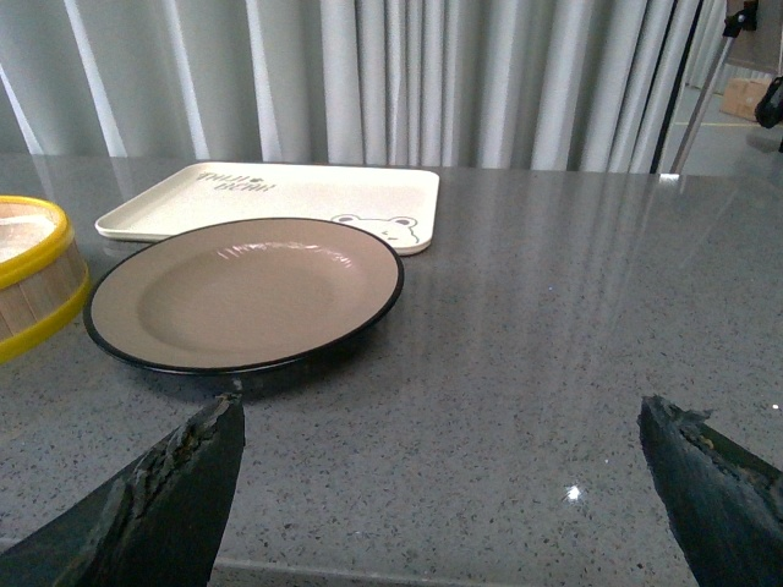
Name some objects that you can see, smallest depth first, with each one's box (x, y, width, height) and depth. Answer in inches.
white rectangular tray: [95, 163, 344, 93], 24.7 in
grey curtain: [0, 0, 697, 172], 28.5 in

